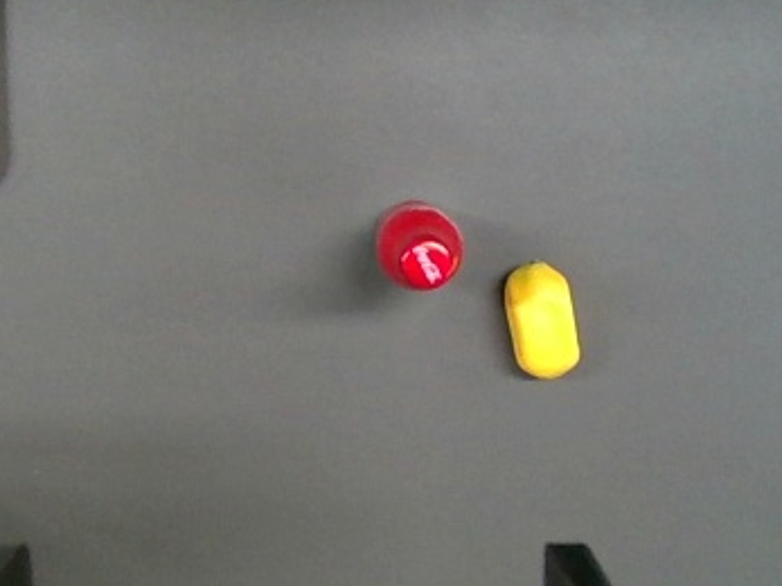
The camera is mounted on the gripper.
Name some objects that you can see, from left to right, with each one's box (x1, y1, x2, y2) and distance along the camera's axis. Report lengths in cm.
- red round object: [376, 201, 464, 291]; 45.6 cm
- yellow block: [505, 261, 581, 379]; 58.8 cm

